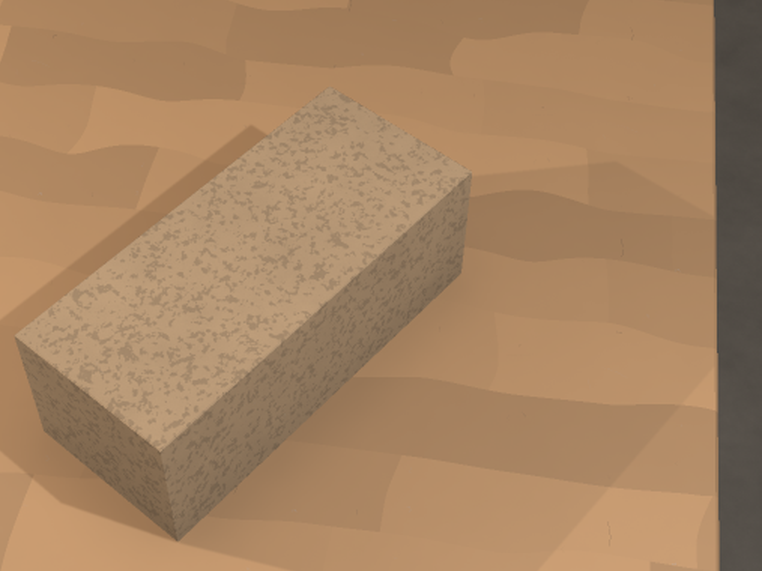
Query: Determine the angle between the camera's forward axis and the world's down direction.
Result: 39 degrees
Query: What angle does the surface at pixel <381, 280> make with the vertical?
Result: 0 degrees
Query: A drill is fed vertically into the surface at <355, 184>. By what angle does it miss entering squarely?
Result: 0 degrees
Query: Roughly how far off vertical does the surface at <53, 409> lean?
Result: 0 degrees
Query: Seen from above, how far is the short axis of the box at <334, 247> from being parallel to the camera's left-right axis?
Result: 38 degrees
